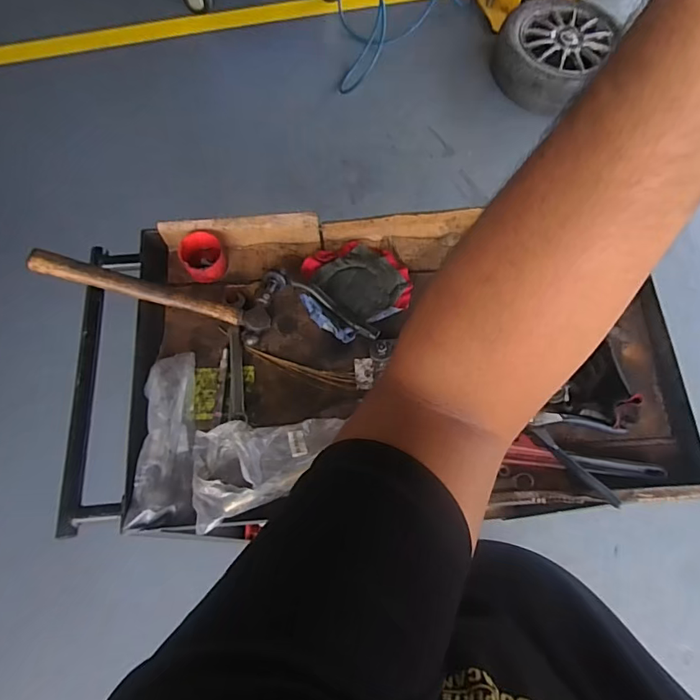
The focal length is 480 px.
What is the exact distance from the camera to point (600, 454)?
720 millimetres

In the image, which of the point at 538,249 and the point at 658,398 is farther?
the point at 658,398

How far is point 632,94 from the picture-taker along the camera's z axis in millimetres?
181

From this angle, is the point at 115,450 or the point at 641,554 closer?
the point at 115,450

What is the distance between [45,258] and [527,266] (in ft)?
2.371

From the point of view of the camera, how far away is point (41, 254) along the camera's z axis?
2.345ft

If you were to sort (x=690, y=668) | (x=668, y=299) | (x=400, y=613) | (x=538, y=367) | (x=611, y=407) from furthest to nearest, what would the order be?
1. (x=668, y=299)
2. (x=690, y=668)
3. (x=611, y=407)
4. (x=538, y=367)
5. (x=400, y=613)

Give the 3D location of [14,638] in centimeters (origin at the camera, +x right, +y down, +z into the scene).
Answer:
(-92.3, 79.6, 129.1)

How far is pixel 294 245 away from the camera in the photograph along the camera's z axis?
825 mm

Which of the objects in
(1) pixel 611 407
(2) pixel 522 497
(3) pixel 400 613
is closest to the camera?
(3) pixel 400 613

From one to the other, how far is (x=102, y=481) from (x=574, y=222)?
0.740 m

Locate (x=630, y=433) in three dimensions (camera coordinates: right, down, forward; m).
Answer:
(0.428, 0.129, 0.709)

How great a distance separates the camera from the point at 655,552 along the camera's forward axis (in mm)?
1433

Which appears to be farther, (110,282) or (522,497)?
(110,282)

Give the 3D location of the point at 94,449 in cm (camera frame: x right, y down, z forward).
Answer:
(-37.9, 15.0, 71.2)

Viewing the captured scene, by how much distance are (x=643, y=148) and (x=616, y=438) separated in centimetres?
63.6

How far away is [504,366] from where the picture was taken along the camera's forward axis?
232 millimetres

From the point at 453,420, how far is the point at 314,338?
531 mm

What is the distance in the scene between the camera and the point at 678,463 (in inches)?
27.35

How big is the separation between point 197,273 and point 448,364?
611 millimetres

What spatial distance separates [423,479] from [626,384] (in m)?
0.631

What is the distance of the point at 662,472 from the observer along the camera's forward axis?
662 mm

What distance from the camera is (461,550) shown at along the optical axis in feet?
0.710
